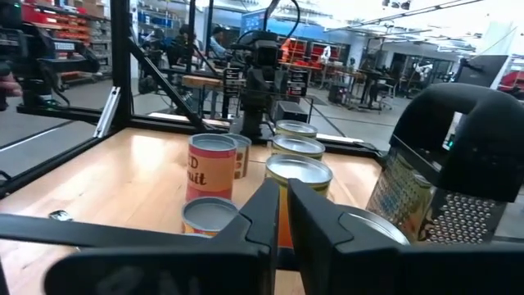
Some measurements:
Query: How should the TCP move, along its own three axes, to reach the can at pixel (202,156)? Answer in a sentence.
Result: Shift 3.1 inches left, 2.5 inches down and 7.7 inches forward.
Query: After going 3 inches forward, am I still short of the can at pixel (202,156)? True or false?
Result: true
